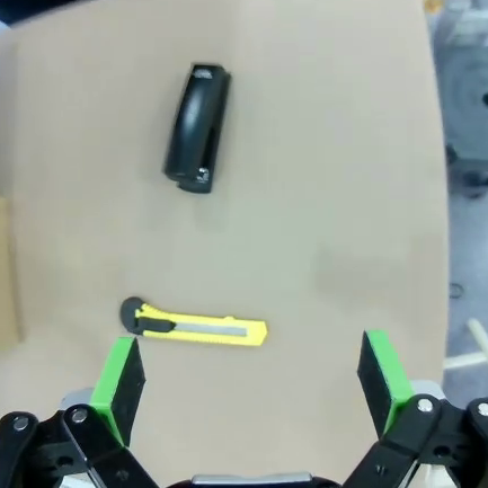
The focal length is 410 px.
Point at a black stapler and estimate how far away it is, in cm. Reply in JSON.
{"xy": [197, 124], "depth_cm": 33.8}
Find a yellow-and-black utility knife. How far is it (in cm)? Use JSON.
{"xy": [143, 319], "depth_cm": 38.3}
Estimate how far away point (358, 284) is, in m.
0.354
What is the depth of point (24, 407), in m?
0.432
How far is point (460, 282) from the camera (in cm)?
111.4
